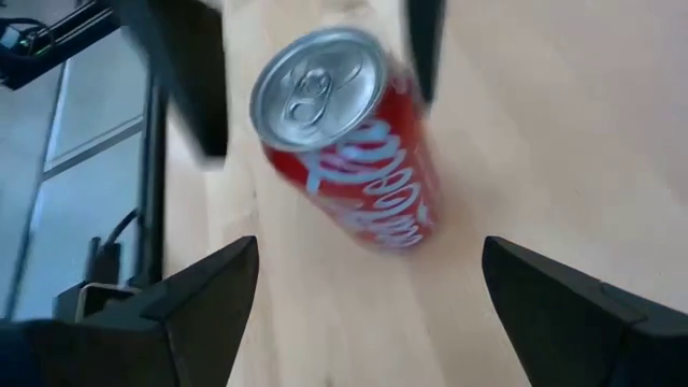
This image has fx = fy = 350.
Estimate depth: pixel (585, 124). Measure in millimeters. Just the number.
204
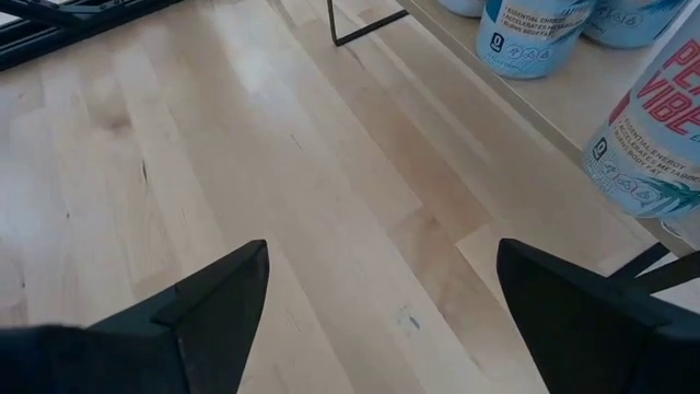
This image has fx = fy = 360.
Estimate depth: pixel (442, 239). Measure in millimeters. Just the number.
333
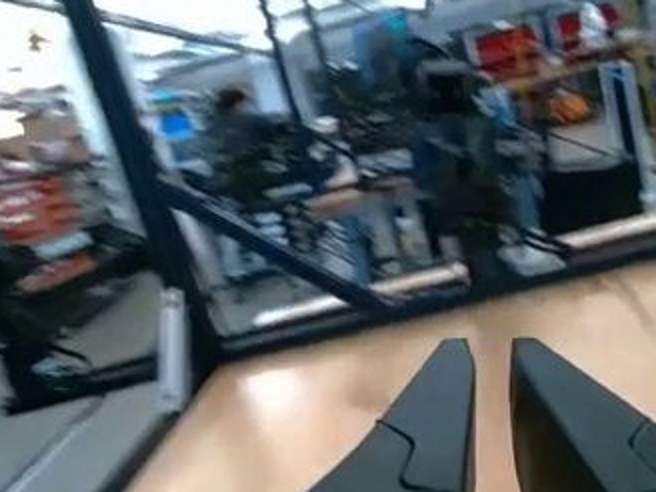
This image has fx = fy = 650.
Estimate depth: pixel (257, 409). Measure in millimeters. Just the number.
653
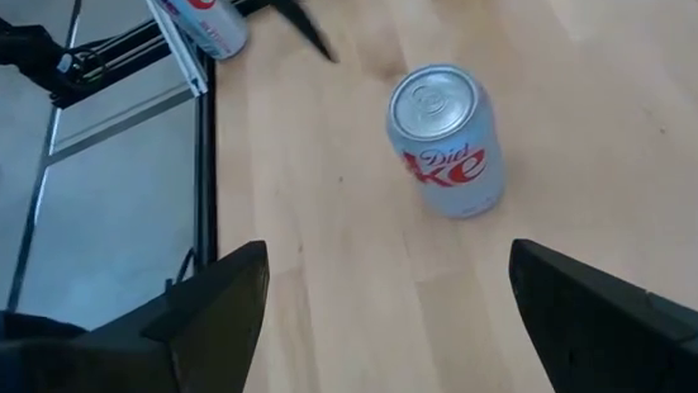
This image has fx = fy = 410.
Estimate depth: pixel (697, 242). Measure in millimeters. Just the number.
267
